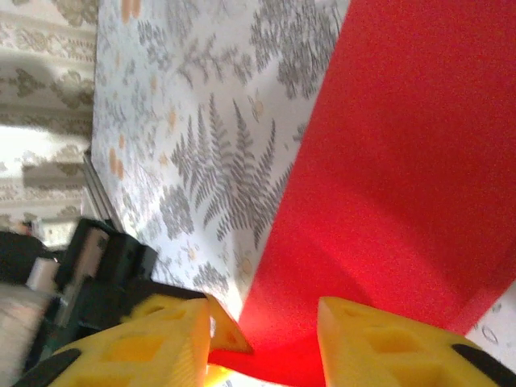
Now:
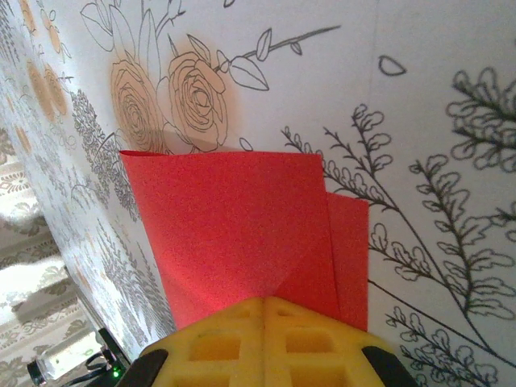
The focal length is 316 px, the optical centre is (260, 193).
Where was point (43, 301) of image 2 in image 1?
[52, 173]
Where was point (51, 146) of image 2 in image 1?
[186, 13]
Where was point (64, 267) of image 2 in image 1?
[86, 151]
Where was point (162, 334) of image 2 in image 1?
[231, 224]
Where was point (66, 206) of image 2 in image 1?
[155, 82]
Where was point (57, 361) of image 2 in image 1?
[50, 232]
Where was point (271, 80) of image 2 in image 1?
out of view
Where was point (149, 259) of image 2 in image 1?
[282, 139]
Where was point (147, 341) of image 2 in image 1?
[192, 232]
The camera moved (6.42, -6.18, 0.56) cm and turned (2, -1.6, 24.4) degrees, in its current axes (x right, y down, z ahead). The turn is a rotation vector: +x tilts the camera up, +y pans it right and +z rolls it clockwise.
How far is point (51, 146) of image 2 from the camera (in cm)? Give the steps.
In image 1: (186, 13)
Lens distortion: small
Corrected for the turn = (186, 13) rotated by (-2, 1.6, -24.4) degrees = (133, 72)
Shift in x = 133 - 51 = 82 px
Pixels from centre = 133 - 260 = -127 px
Depth = (focal length × move right - pixels from centre × move ahead) / shift = (316 × 6.42 - (-127) × 0.56) / 82 = (2028.72 - (-71.12)) / 82 = 2099.84 / 82 = 25.6 cm
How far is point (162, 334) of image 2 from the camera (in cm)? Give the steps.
In image 1: (231, 224)
Lens distortion: small
Corrected for the turn = (231, 224) rotated by (-2, 1.6, -24.4) degrees = (257, 242)
Shift in x = 257 - 162 = 95 px
Pixels from centre = 257 - 260 = -3 px
Depth = (focal length × move right - pixels from centre × move ahead) / shift = (316 × 6.42 - (-3) × 0.56) / 95 = (2028.72 - (-1.68)) / 95 = 2030.4 / 95 = 21.4 cm
